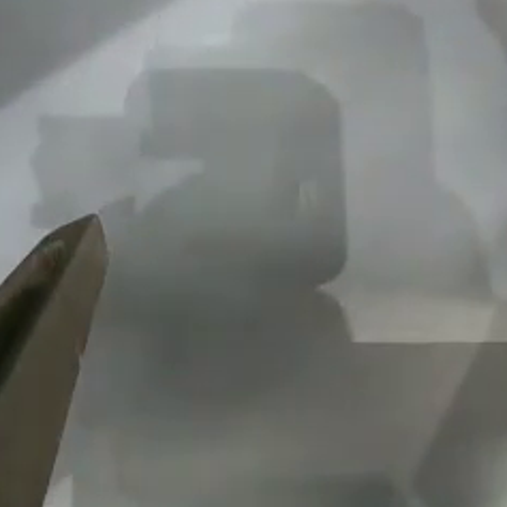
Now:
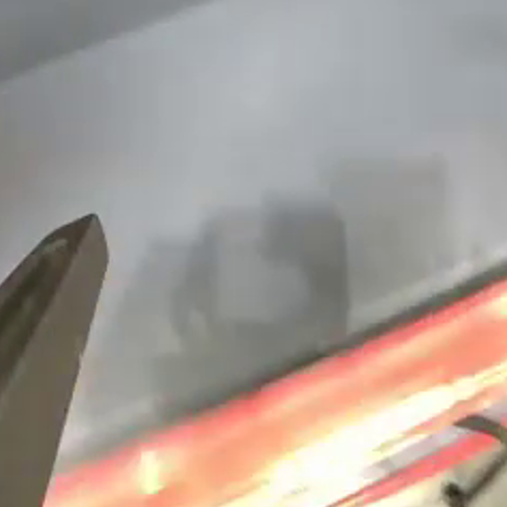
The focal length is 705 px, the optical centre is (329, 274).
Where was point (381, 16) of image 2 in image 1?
hidden
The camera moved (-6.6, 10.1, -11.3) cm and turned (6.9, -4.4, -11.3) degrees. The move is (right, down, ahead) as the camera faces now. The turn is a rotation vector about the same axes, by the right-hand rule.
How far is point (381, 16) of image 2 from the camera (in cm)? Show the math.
Same point in image 1: hidden, so can't triangulate
Depth ≈ 27.5 cm
